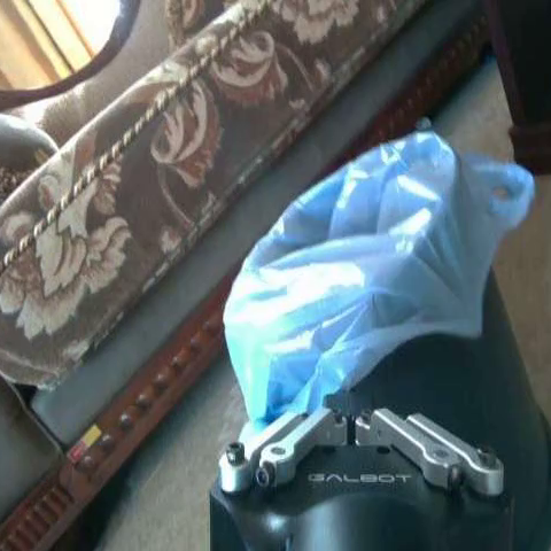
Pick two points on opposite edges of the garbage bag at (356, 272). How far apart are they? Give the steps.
True size ≈ 25.9 cm
Edge pixels: (225, 333), (532, 193)
Size in the image = √((532 − 225)² + (333 − 193)²) = 337 px
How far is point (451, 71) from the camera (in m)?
1.064
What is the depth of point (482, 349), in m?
0.283
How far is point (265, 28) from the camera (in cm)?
71.7
